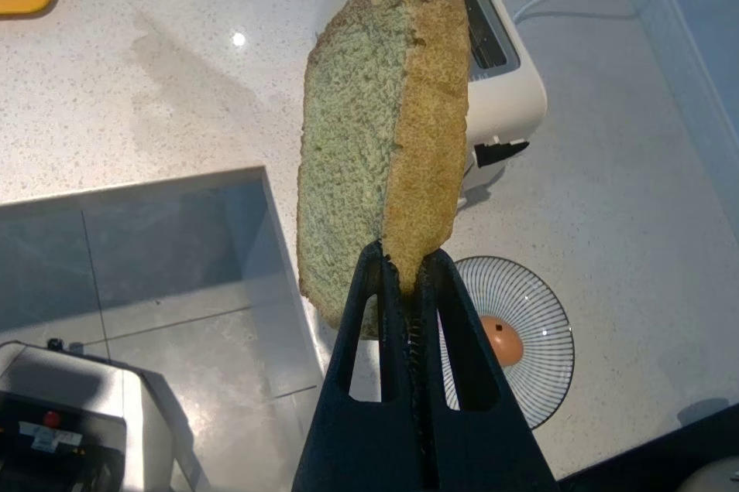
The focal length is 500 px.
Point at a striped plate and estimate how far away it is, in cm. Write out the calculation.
Location: (538, 341)
Opposite edges: (496, 257), (561, 402)
Span in pixels = sqrt((561 - 496)**2 + (402 - 257)**2) = 159 px
Real span ~ 16.4 cm
Depth = focal length * real span / span in pixels = 500 * 16.4 / 159 = 51.6 cm
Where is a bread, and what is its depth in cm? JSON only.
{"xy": [383, 147], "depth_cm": 12.9}
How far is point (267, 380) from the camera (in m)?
1.301
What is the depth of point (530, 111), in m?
0.418
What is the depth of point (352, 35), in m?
0.145
